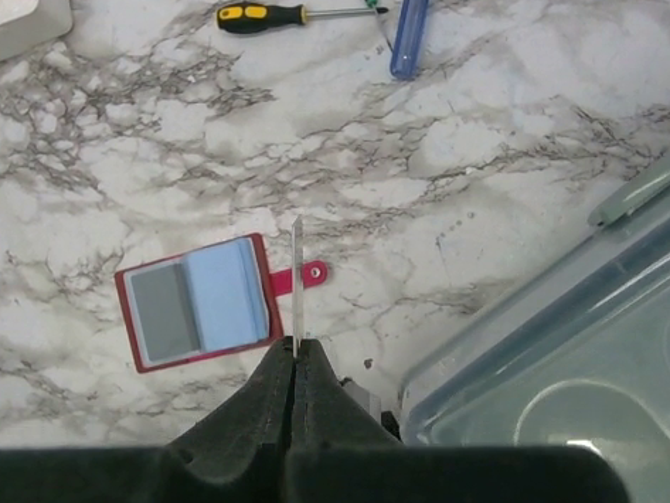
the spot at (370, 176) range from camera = 49.6 centimeters
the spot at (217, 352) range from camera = 51.8 centimeters
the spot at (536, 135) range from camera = 46.3 centimeters
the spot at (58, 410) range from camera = 56.8 centimeters
